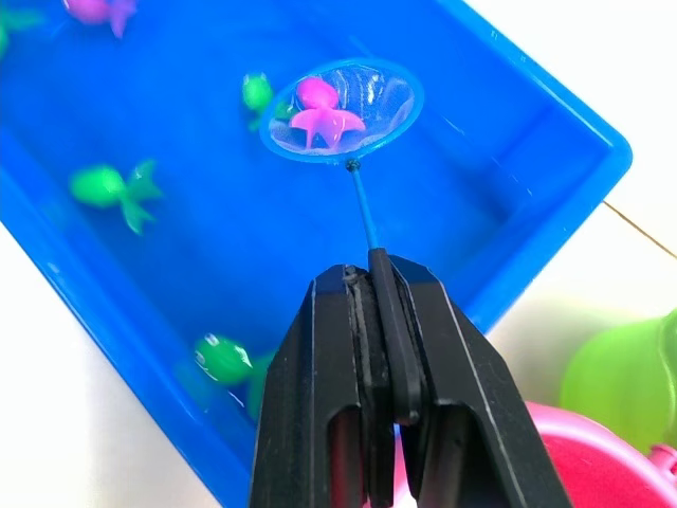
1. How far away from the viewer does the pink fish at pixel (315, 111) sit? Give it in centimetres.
18.9 centimetres.
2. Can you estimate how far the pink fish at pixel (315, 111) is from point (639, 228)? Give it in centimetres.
19.8 centimetres.
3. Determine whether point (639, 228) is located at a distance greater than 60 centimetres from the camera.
No.
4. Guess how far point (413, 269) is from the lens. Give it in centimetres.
8.1 centimetres.
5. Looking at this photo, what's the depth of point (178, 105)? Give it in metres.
0.219 metres.
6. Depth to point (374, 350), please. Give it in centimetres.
6.5 centimetres.
